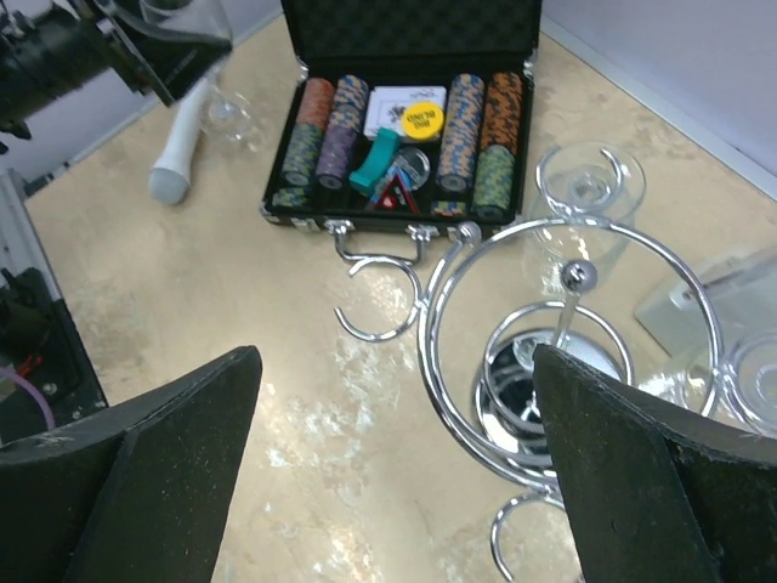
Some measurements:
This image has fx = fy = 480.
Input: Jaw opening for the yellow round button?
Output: Roughly 4.7 cm
